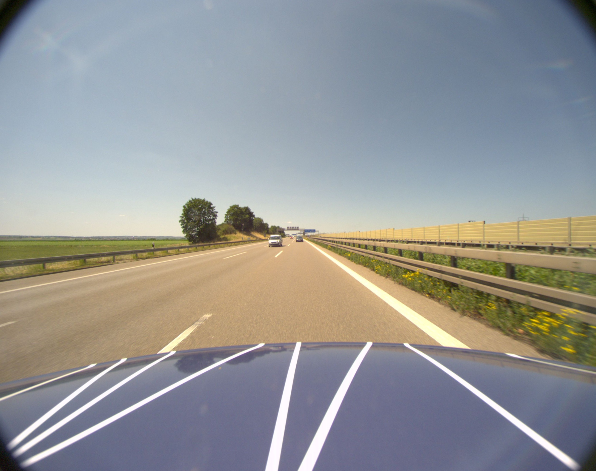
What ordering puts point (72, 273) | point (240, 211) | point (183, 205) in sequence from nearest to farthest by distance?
point (72, 273), point (183, 205), point (240, 211)

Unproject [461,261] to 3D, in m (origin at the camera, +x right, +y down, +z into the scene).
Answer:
(3.37, 0.49, 4.35)

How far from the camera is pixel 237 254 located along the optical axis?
2023 cm

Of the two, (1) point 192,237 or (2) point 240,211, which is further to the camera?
(2) point 240,211

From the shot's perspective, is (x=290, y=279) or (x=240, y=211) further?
(x=240, y=211)

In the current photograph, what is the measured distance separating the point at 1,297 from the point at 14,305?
1.78 m

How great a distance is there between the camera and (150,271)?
11.0m

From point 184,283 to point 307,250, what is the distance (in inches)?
603

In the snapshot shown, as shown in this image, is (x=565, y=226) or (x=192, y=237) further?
(x=192, y=237)

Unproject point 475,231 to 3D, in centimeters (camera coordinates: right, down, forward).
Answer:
(2815, -93, 3342)

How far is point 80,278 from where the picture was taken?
32.0ft

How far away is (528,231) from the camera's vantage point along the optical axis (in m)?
25.6

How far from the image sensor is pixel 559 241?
22.6m

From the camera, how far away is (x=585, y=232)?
2054 centimetres

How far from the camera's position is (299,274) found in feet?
29.8

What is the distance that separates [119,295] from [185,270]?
4374 mm

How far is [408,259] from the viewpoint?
7960mm

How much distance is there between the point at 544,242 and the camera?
2076cm

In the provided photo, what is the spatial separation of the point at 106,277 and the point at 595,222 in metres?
38.6

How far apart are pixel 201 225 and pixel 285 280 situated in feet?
181

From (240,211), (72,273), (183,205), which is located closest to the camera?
(72,273)

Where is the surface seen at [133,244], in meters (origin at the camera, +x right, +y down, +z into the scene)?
(-47.79, 1.99, 60.16)

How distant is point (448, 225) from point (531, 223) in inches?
554
